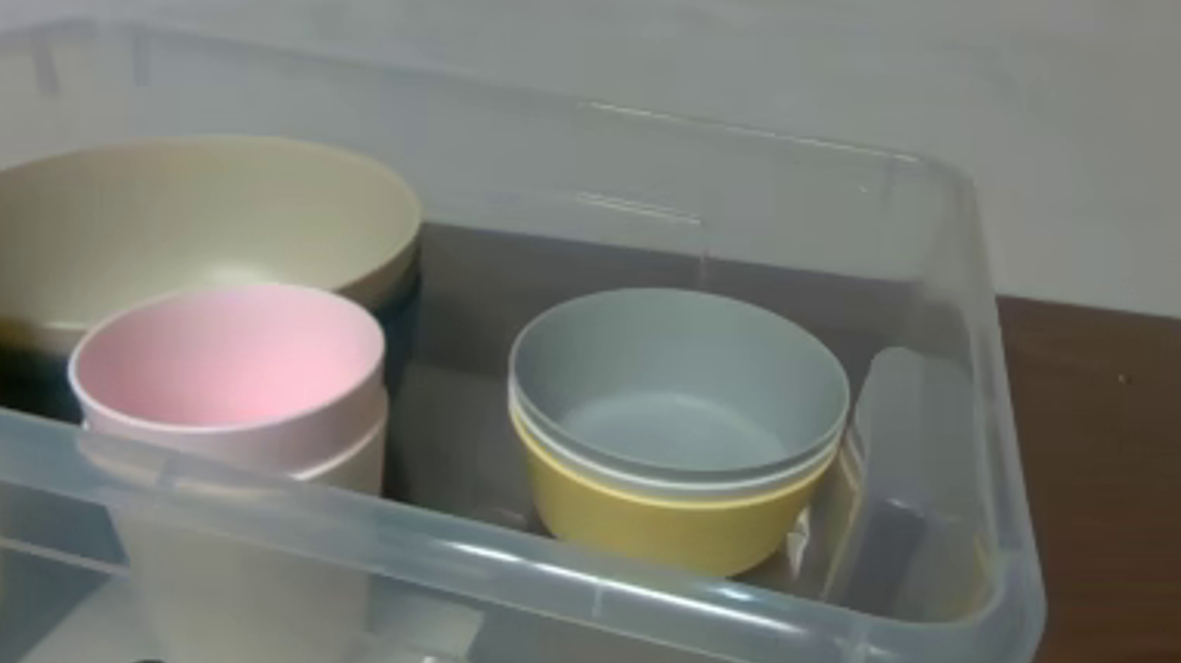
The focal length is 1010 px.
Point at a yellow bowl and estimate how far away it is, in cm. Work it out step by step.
Pixel: (714, 537)
Edge pixels: (534, 482), (791, 520)
Apparent span = √((791 - 534)² + (520 - 482)²) = 260 px
Physical span ≈ 8.6 cm
Distance from the camera = focal length · physical span / apparent span = 1010 · 8.6 / 260 = 33.4 cm
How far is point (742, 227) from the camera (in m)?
0.388
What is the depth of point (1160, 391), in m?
0.507
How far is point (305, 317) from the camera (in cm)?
27.9
